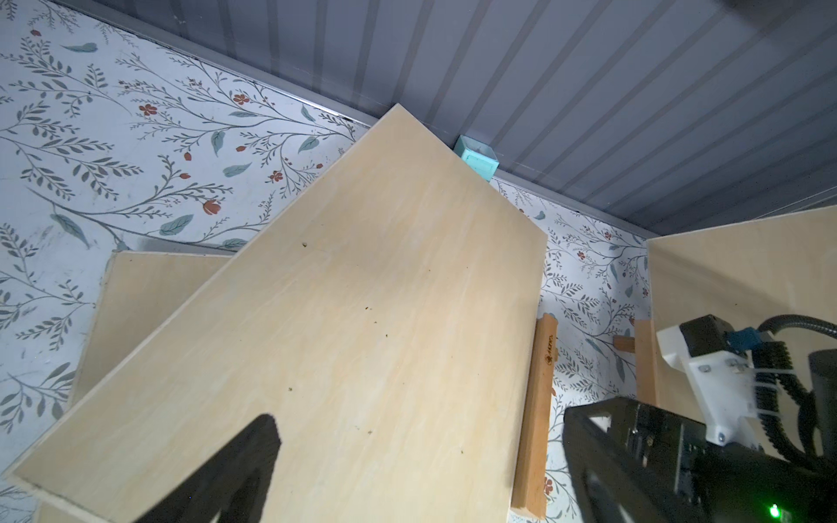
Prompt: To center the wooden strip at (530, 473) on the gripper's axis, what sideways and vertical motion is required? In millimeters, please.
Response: Right: 96 mm, then down: 178 mm.

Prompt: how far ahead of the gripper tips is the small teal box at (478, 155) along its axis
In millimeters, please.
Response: 390 mm.

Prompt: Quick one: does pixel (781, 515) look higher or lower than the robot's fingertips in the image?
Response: Lower.

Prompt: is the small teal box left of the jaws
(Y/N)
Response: N.

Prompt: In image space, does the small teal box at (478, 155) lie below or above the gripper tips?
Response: Above.

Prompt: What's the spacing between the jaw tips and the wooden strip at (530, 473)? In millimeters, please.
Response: 220 mm.

